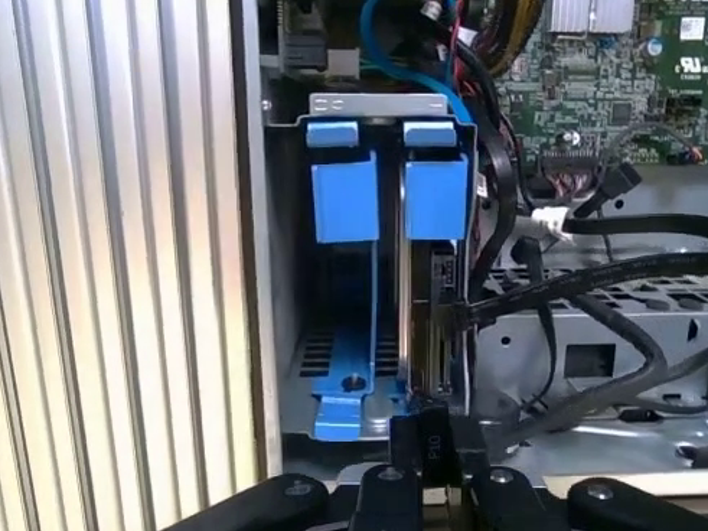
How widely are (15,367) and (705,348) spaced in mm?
395

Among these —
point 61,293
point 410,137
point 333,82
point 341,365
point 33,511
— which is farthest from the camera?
point 33,511

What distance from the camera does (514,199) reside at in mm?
215

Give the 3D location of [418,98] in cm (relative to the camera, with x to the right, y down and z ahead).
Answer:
(2.1, -5.3, 17.9)

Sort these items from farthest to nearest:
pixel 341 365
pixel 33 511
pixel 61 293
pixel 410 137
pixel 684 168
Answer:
pixel 33 511, pixel 61 293, pixel 684 168, pixel 341 365, pixel 410 137

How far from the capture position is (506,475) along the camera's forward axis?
117mm

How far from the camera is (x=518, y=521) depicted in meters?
0.094

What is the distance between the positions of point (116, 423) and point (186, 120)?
0.200 metres

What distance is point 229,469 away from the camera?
1.267 feet

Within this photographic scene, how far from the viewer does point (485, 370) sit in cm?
26.3

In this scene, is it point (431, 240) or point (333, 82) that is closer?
point (431, 240)

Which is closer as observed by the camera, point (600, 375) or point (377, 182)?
point (377, 182)

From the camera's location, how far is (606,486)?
10.6 cm

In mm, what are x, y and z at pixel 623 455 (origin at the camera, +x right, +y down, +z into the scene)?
(109, 76, 222)

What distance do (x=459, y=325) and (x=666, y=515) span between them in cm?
10.8

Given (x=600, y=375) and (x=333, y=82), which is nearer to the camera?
(x=333, y=82)

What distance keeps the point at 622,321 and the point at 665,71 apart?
0.483 ft

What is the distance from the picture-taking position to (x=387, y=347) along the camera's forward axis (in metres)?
0.245

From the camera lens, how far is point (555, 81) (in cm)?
30.2

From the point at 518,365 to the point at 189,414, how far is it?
221mm

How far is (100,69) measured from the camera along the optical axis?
1.071 feet

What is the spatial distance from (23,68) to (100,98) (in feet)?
0.144

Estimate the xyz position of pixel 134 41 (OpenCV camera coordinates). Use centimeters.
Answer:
(-12.2, -12.5, 32.3)
